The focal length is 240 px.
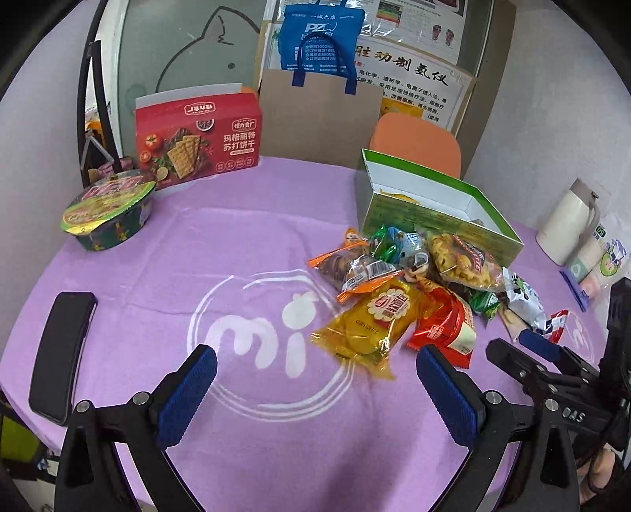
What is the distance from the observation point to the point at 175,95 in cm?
28.0

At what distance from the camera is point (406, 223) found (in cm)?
29.4

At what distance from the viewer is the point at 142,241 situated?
24.6 centimetres

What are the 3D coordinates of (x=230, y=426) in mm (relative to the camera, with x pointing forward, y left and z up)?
(140, 61, -106)

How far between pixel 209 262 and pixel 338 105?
72.3cm

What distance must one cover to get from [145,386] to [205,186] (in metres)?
0.321

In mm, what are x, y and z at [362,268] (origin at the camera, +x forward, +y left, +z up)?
(213, -40, 7)

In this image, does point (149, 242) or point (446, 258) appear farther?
point (149, 242)

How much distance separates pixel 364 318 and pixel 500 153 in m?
1.101

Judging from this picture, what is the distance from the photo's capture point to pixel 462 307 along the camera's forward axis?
203mm

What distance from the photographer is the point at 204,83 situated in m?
0.770

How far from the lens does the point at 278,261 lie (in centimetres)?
26.0

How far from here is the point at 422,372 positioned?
0.099m

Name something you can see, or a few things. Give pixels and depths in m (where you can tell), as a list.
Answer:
- clear yellow packet [374,326]
- purple tablecloth [197,256]: 0.246 m

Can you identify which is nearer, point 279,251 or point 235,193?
point 279,251

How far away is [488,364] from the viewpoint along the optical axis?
20.7 cm

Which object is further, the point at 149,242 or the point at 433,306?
the point at 149,242

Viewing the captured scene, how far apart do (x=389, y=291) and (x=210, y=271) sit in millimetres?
176
